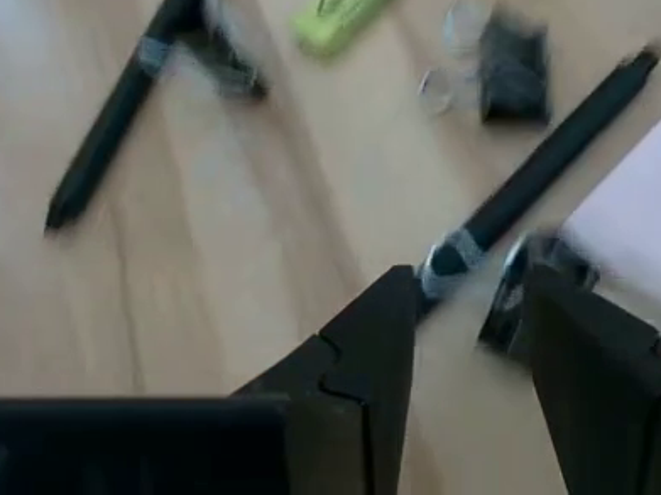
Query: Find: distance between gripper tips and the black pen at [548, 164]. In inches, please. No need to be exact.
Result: approximately 2 inches
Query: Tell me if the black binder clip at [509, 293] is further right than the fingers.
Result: yes
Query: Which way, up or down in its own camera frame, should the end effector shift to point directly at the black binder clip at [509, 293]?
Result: down
